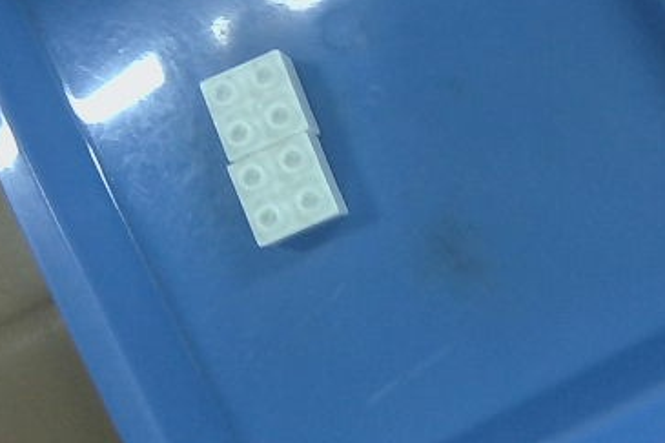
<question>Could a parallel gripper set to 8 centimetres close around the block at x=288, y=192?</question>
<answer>Yes.</answer>
